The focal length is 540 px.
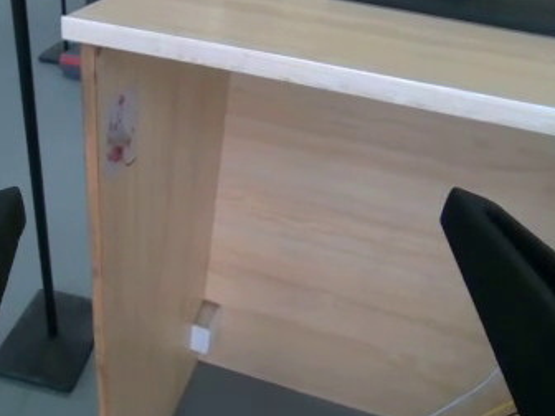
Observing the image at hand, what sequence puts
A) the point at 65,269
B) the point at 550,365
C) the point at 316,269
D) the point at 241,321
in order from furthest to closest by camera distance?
1. the point at 65,269
2. the point at 241,321
3. the point at 316,269
4. the point at 550,365

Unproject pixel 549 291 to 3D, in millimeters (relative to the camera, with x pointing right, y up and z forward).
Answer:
(48, -15, 104)

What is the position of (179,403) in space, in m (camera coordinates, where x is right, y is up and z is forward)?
(-0.226, -0.451, 1.193)

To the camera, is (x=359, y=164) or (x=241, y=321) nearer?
(x=359, y=164)

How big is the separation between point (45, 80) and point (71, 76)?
0.12m

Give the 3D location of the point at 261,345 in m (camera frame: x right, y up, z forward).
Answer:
(-0.039, -0.322, 1.238)

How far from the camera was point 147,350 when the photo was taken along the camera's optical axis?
0.83m

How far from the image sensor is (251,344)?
1.24 meters

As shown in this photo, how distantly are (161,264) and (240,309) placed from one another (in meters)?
0.43

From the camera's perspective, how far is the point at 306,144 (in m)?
0.95

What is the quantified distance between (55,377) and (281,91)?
822 mm

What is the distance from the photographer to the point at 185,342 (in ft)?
3.60

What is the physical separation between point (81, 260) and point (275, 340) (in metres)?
0.69

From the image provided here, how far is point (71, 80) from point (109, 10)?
2.05 meters

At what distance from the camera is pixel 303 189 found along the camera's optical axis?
3.286ft

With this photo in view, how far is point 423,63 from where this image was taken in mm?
421

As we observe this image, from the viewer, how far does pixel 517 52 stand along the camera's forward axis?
485 millimetres

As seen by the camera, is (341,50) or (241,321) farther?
(241,321)

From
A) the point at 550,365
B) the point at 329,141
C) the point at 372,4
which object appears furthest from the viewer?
the point at 329,141

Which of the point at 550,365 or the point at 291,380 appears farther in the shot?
the point at 291,380

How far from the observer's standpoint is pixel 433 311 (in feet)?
3.58

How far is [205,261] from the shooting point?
1.10 m

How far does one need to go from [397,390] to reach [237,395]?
35.7cm
